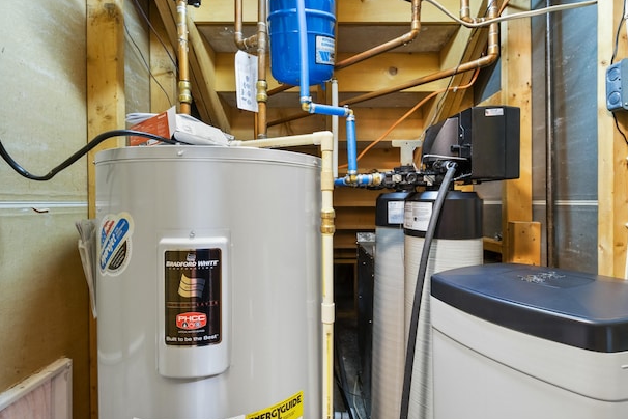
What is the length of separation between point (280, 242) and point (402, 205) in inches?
23.6

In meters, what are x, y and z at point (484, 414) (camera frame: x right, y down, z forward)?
(0.30, 0.36, 0.54)

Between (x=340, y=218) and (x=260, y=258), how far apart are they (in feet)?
6.37

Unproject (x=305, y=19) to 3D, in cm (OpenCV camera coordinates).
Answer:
(-3, -70, 114)

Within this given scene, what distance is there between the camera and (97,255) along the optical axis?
0.69 metres

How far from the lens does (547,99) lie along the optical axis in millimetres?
1160

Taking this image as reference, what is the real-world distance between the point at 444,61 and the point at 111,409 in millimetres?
1927

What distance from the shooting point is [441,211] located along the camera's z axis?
0.84m

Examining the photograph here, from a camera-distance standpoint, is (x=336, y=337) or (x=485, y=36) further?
(x=336, y=337)

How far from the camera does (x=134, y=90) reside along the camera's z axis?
1299 mm

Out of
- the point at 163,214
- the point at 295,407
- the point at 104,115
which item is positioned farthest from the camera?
the point at 104,115

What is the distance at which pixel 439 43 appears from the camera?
1.63 m

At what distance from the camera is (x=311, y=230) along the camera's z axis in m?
0.76

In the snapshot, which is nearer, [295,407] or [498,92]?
[295,407]

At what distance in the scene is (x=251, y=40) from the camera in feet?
4.42

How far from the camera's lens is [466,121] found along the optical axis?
0.89 m

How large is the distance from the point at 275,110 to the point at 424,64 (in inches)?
36.0

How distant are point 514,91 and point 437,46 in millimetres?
573

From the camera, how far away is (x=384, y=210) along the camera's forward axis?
3.80ft

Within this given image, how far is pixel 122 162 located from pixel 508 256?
1.36 metres

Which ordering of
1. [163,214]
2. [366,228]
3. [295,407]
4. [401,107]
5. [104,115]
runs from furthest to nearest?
[366,228], [401,107], [104,115], [295,407], [163,214]

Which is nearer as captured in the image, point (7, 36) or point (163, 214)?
point (163, 214)

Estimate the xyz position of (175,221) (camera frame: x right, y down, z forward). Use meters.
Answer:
(-0.27, 0.02, 0.60)
